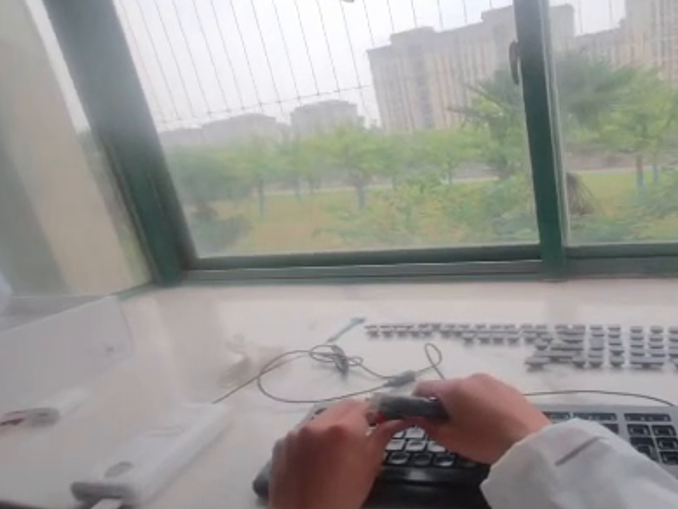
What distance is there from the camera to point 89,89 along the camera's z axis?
1.280 metres

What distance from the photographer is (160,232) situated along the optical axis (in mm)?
1387

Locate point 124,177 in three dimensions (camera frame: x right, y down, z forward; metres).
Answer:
(-0.484, -0.236, 1.361)

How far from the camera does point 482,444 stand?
0.380m

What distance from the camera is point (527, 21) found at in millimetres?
819

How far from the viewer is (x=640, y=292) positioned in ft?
2.610

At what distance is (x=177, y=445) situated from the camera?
1.766ft

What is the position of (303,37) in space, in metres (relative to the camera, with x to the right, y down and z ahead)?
(-0.198, -1.861, 3.656)

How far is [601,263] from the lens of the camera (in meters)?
0.908

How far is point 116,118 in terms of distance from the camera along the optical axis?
131.2 cm

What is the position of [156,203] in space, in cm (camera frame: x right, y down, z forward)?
(-41.8, -15.8, 137.4)

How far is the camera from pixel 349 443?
1.271 feet
